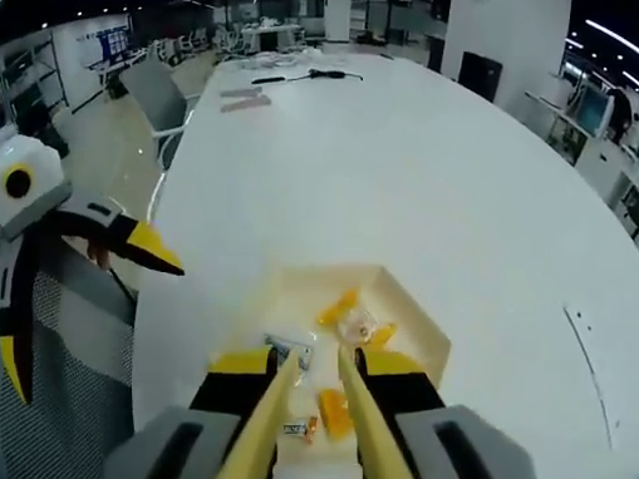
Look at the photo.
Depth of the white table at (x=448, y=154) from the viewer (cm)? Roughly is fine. about 51cm
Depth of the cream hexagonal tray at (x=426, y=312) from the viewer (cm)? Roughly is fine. about 24cm
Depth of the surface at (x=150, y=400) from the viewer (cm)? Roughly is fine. about 19cm
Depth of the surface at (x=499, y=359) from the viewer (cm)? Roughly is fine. about 23cm
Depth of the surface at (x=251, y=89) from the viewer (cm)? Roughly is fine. about 75cm
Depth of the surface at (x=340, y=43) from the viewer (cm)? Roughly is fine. about 449cm
